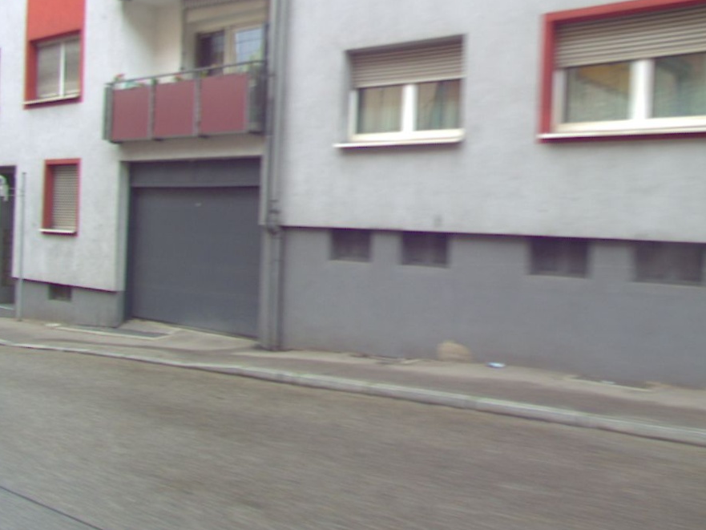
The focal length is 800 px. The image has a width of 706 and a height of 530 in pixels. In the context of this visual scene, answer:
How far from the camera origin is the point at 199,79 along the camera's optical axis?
1603cm

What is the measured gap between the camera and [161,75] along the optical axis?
16453 mm

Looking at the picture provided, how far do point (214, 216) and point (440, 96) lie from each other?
202 inches

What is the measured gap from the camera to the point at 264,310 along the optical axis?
13221mm

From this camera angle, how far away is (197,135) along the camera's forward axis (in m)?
14.0

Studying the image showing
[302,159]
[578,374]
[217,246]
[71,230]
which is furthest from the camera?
[71,230]

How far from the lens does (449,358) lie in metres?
10.7

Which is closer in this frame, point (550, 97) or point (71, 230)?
point (550, 97)

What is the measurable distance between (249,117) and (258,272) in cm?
253

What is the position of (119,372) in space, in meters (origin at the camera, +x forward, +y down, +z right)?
(11.34, 1.43, -3.20)

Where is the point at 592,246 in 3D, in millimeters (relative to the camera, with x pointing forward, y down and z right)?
(9313, -206, 2856)

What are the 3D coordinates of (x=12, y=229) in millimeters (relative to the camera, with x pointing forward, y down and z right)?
(20121, -849, -8223)

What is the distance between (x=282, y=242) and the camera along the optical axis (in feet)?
42.4

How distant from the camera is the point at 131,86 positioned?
52.9 ft

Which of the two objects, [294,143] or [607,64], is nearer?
[607,64]

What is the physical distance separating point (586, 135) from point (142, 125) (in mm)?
8834

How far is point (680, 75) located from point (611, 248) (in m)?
2.12

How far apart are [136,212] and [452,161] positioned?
798cm

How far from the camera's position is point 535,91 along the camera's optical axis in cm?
969

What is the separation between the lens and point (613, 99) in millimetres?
9623

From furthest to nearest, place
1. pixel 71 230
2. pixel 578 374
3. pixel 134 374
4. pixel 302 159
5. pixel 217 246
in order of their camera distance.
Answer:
pixel 71 230 → pixel 217 246 → pixel 302 159 → pixel 134 374 → pixel 578 374

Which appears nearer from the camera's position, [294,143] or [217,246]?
[294,143]

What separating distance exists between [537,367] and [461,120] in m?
3.29
